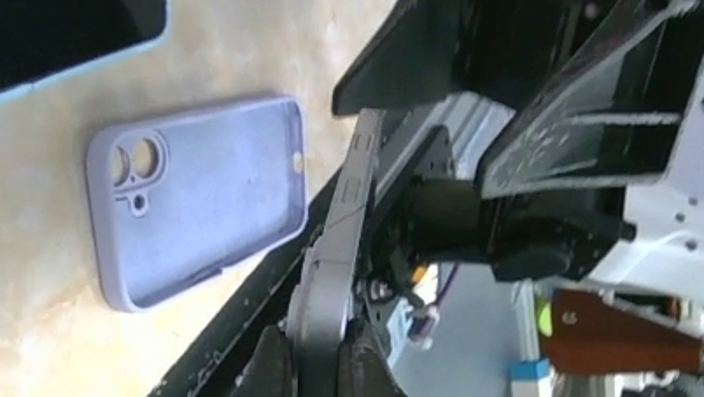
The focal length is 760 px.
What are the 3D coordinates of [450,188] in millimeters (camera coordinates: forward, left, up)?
(548, -70, 7)

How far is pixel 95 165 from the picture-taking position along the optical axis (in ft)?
0.932

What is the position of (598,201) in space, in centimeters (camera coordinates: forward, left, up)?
(48.5, -15.5, -0.3)

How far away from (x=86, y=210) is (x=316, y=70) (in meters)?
0.199

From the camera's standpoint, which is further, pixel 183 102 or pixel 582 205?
pixel 582 205

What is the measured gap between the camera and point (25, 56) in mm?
243

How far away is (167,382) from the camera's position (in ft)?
1.084

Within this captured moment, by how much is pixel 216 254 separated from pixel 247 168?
0.049 m

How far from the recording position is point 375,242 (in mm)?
519

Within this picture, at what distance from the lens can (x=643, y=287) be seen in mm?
498

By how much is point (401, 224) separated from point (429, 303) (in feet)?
0.355

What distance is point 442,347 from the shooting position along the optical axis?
2.170ft

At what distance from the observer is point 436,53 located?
321 millimetres

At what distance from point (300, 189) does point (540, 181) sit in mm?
182

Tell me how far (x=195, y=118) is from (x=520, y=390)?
2.173 feet

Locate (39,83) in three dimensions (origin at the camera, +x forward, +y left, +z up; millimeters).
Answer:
(247, 103, 38)

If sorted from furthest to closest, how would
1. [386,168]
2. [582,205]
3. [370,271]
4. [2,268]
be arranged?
[386,168]
[370,271]
[582,205]
[2,268]

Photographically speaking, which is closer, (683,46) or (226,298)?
(683,46)

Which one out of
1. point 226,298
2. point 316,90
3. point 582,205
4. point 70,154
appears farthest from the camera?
point 582,205

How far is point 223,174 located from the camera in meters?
0.360

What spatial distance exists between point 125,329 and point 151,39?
0.117m

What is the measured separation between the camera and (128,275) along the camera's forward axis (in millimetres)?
299

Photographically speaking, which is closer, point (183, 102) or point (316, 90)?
point (183, 102)
